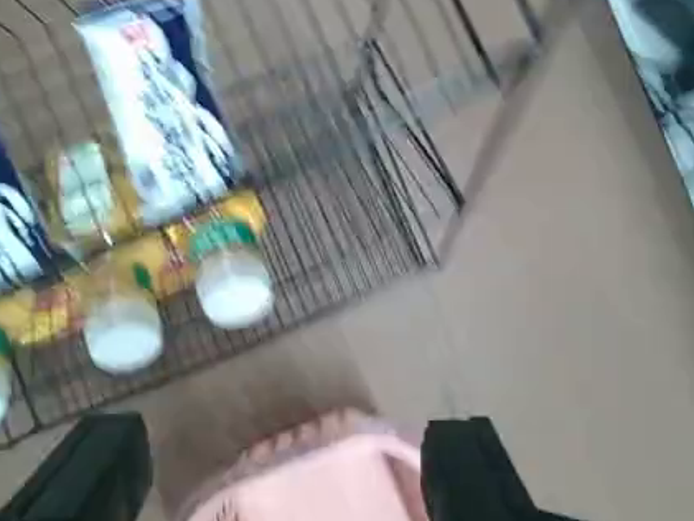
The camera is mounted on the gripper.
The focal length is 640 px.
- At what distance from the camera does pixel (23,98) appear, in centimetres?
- ~59.0cm
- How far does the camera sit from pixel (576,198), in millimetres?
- ~632mm
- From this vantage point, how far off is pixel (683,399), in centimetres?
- ~64.0cm
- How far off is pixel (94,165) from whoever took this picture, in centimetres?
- ~41.2cm
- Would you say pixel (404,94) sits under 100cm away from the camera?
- yes
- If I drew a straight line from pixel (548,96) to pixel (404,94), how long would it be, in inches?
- ~5.7in
